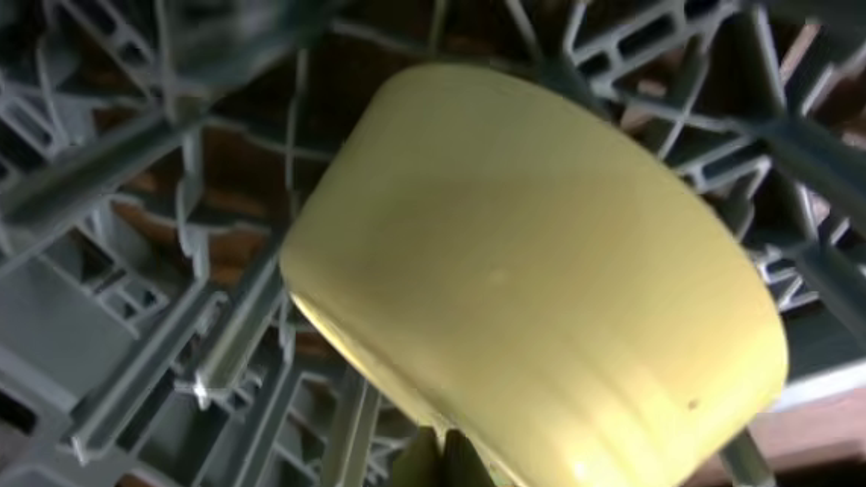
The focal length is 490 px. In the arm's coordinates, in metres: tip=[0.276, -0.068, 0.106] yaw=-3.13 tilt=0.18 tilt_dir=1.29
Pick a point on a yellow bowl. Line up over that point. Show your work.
Yellow bowl: at (517, 273)
Going straight down, the gripper lands at: (452, 211)
Offset right in the image ≈ 0.013 m
Offset up in the image ≈ 0.032 m (as if seen from straight overhead; perspective puts the point's pixel below the landing spot)
Image right, in the arm's axes = (cos(yaw), sin(yaw)) = (cos(-3.13), sin(-3.13)) = (-1.000, -0.012)
Image up, in the arm's axes = (-sin(yaw), cos(yaw)) = (0.012, -1.000)
Move = offset right × image right + offset up × image up = 0.013 × (-1.000, -0.012) + 0.032 × (0.012, -1.000) = (-0.013, -0.032) m
Target = tip + move = (0.276, -0.068) + (-0.013, -0.032) = (0.263, -0.100) m
Length of the move = √((-0.013)² + (-0.032)²) = 0.035 m
Already lined up (within 0.02 m)? 0.035 ≥ 0.02, so no
